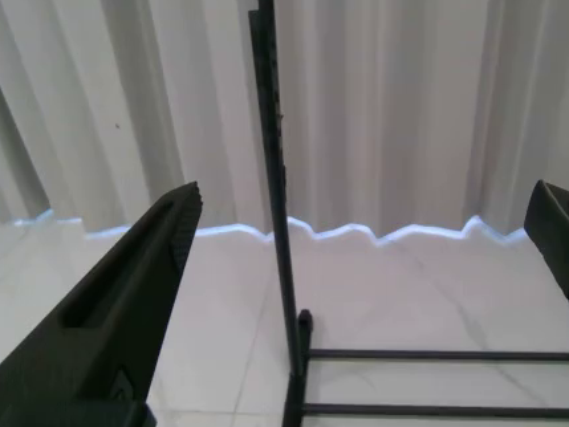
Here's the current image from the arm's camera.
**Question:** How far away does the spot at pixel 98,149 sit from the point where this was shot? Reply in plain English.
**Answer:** The range from the camera to the spot at pixel 98,149 is 1.270 meters.

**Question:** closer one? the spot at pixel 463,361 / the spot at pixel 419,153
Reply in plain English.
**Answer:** Between the spot at pixel 463,361 and the spot at pixel 419,153, the one more in the foreground is the spot at pixel 463,361.

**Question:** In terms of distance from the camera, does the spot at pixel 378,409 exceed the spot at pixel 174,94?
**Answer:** No.

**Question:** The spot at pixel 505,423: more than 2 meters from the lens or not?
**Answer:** No.

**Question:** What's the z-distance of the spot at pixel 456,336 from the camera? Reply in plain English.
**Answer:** The spot at pixel 456,336 has a depth from the camera of 1.009 meters.

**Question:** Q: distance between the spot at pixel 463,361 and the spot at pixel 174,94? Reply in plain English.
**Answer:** The vector from the spot at pixel 463,361 to the spot at pixel 174,94 has a length of 0.961 meters.

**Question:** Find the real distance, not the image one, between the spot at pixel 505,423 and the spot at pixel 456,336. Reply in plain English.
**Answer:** Taking depth into account, the spot at pixel 505,423 and the spot at pixel 456,336 are 0.234 meters apart.

